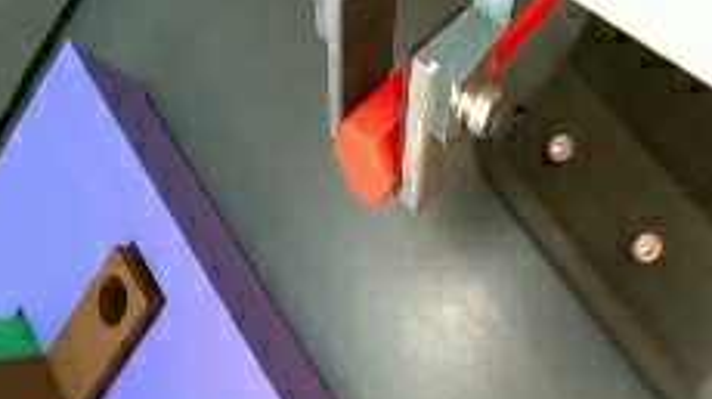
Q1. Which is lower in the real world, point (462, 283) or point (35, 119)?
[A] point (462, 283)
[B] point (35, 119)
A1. [A]

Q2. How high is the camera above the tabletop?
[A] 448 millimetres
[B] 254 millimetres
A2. [B]

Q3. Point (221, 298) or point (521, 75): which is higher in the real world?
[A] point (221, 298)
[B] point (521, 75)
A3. [A]

